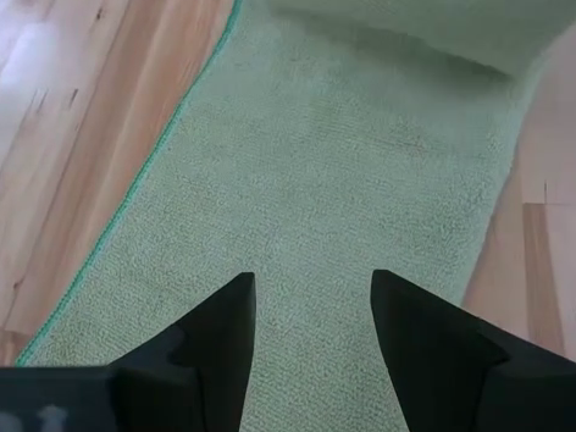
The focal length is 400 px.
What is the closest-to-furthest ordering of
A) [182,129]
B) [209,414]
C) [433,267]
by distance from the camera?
[209,414]
[433,267]
[182,129]

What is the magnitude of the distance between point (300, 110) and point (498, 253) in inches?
4.79

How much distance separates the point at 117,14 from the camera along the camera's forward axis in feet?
0.961

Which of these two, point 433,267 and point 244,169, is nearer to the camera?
point 433,267

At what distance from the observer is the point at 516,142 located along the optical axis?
0.185 m

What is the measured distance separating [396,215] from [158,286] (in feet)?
0.400

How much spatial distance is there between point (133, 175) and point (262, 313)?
0.116m

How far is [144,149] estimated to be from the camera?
23.5 cm

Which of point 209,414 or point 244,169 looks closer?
point 209,414

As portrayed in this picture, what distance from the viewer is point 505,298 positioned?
161mm

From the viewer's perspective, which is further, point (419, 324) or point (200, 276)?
point (200, 276)

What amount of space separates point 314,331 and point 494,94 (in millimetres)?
144

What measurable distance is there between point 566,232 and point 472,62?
0.097 meters

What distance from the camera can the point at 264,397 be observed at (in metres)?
0.166

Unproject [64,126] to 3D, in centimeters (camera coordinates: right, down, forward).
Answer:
(-15.1, -6.0, 25.9)

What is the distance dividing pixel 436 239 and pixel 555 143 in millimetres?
70

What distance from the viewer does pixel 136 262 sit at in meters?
0.206

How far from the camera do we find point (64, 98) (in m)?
0.270

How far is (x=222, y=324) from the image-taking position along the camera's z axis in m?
0.073

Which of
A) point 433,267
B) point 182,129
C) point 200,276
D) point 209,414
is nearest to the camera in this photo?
point 209,414

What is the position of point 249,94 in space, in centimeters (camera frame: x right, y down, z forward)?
(-2.3, -7.1, 23.2)

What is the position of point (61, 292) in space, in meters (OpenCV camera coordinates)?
(-0.123, 0.042, 0.209)

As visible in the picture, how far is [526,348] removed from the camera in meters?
0.064
